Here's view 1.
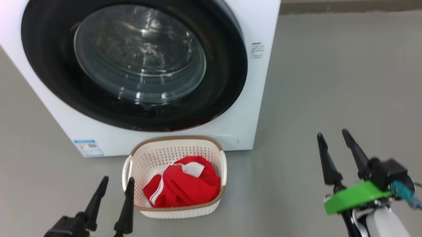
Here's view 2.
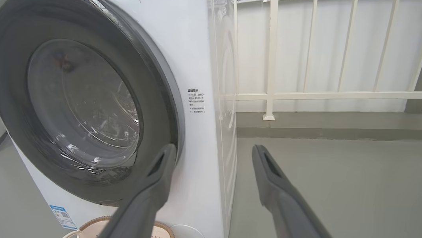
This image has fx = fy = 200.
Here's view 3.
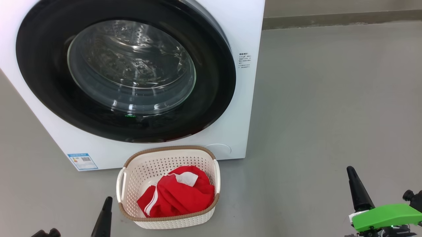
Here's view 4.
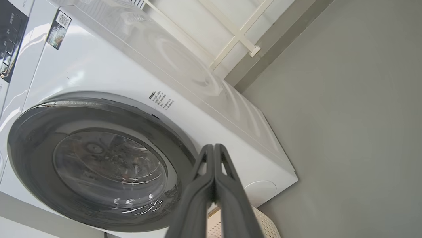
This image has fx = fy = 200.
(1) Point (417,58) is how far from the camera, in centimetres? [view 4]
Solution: 55.6 centimetres
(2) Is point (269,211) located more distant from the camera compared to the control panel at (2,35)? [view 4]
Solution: yes
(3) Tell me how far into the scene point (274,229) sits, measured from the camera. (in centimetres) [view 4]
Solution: 55.1 centimetres
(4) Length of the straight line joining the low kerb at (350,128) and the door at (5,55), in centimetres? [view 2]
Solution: 146.9 centimetres
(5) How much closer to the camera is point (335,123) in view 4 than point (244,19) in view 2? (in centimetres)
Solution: 59.6 centimetres
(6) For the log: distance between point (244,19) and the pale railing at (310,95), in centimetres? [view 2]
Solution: 62.5 centimetres
